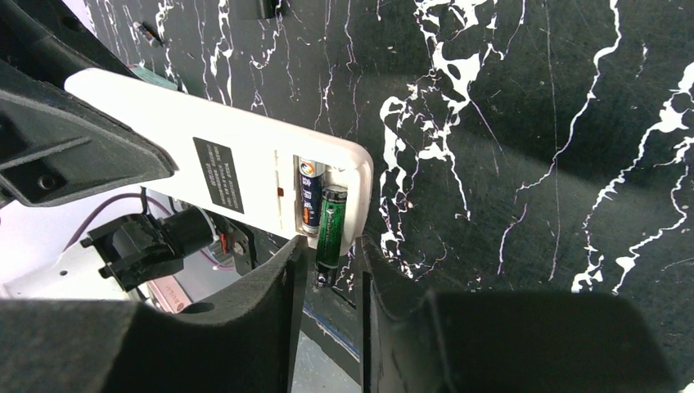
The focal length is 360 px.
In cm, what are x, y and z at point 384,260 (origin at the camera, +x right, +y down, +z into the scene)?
(1.1, 1.9, 11.0)

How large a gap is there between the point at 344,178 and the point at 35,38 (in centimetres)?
15.4

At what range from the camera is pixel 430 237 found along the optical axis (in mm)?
248

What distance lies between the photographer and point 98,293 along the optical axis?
1.308 ft

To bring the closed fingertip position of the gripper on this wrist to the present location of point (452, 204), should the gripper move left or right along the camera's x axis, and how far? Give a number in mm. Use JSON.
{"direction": "right", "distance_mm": 74}

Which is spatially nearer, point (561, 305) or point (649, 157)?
point (561, 305)

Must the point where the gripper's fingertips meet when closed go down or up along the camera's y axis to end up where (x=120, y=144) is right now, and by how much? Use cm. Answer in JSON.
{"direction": "up", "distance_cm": 4.0}

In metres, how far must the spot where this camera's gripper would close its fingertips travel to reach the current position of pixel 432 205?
0.108

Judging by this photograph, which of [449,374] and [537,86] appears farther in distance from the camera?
[537,86]

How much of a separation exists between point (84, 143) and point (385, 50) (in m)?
0.162

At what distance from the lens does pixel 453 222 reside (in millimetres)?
230

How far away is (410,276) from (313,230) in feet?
0.498

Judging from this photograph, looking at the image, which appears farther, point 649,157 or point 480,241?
point 480,241

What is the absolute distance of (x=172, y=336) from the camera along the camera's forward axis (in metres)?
0.041

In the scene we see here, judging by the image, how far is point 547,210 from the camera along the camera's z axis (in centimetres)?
18.5

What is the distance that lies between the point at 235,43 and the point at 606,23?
0.896ft

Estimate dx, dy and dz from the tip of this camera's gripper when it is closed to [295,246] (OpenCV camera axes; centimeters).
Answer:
(-1.1, -0.1, -2.3)

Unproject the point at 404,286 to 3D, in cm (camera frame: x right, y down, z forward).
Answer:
(1.4, 2.1, 8.9)

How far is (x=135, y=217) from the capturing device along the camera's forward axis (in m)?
0.446

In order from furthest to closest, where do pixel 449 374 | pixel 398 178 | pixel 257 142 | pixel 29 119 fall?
pixel 398 178
pixel 29 119
pixel 257 142
pixel 449 374

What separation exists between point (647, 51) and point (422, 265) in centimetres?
17.9

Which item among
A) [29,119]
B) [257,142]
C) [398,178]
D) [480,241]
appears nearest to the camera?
[257,142]

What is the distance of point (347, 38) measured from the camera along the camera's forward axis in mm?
227

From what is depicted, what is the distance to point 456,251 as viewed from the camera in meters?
0.238

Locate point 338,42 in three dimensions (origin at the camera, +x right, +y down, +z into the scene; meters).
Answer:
(-0.006, -0.104, 0.233)

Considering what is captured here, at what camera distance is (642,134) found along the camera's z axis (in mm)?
145

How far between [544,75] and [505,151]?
0.041 meters
